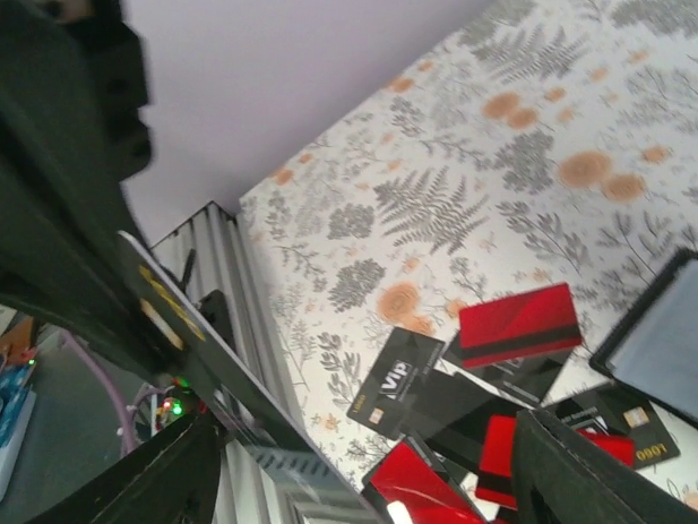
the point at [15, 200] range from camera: 10.0 cm
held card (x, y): [164, 299]
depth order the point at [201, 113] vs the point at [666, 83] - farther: the point at [201, 113]
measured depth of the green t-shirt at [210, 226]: not in frame
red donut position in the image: red donut not found
